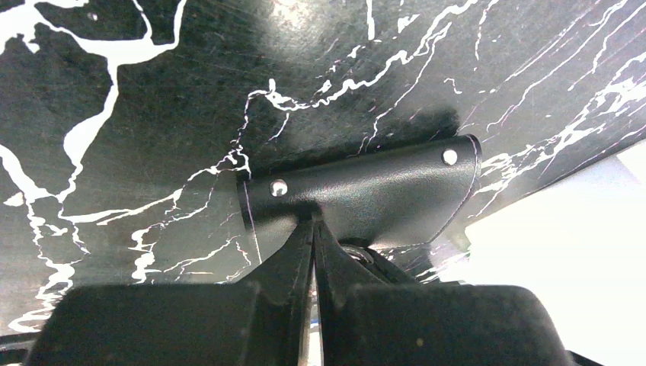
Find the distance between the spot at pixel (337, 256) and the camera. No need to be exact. 10 cm.
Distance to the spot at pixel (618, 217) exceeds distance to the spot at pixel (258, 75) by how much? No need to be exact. 13 cm.
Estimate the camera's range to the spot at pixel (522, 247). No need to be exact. 26 cm.
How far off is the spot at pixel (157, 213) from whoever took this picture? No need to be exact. 13 cm.
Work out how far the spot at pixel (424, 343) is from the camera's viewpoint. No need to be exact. 3 cm.
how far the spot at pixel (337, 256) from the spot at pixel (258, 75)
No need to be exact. 6 cm.
